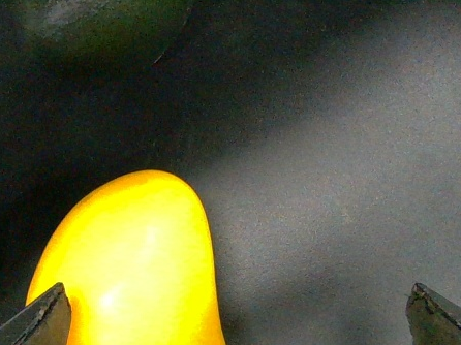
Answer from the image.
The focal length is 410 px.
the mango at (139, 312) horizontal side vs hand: Left.
